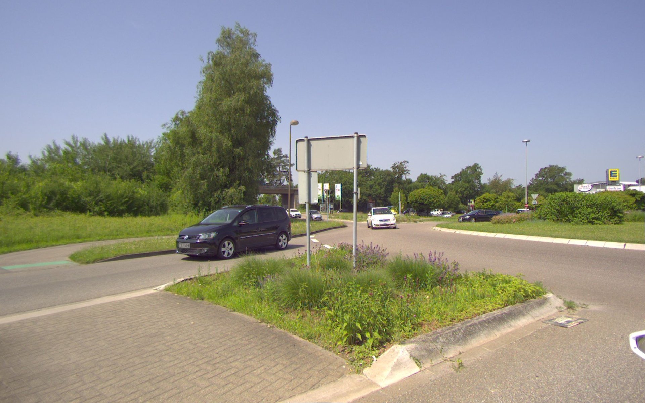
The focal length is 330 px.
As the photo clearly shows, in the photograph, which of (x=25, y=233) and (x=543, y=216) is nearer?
(x=25, y=233)

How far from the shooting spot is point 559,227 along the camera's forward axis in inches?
590

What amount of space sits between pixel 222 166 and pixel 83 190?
10833 mm

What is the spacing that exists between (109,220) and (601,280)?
24777 millimetres

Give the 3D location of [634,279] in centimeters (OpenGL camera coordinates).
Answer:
(591, -138, -632)

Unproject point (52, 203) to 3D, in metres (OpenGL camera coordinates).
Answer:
(-18.36, 0.07, -22.31)

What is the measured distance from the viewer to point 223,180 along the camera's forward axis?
31.7m

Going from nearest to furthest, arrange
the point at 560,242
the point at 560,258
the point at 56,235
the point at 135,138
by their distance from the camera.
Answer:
the point at 560,258 → the point at 560,242 → the point at 56,235 → the point at 135,138

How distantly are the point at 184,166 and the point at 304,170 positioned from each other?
27073 millimetres

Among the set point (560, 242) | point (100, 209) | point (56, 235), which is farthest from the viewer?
point (100, 209)

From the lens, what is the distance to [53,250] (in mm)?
12749

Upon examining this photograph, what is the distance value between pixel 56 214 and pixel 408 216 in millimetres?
33700

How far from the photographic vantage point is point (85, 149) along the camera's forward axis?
60.7 metres

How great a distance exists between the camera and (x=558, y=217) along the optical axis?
18.4 meters

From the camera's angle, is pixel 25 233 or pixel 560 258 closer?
pixel 560 258

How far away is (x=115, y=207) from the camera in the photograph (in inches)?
994

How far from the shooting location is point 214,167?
3211 cm

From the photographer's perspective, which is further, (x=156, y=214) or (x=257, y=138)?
(x=257, y=138)

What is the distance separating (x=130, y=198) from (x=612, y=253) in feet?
96.4

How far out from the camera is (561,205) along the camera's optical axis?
18228 mm

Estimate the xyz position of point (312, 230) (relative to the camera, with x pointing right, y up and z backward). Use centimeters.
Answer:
(-79, -160, -2068)

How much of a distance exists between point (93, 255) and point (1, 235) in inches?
294

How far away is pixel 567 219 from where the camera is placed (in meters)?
17.8
